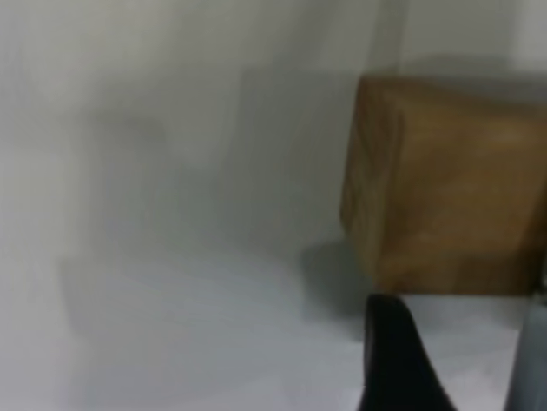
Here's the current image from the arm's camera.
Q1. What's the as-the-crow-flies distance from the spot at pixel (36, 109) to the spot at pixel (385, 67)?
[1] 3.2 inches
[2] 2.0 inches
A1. [1]

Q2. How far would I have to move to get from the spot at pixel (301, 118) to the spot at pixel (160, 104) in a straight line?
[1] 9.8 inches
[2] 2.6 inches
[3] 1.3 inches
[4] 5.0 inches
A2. [3]

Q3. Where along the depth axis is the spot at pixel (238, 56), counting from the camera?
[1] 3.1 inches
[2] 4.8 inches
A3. [2]

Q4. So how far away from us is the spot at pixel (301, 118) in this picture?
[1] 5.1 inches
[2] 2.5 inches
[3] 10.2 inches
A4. [1]

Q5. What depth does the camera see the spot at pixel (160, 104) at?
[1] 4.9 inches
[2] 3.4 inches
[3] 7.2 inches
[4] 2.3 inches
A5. [1]

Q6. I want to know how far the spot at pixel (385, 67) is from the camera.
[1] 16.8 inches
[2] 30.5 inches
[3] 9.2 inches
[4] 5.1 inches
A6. [4]

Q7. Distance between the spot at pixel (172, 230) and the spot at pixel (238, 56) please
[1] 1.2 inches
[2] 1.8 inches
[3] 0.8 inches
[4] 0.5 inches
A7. [2]

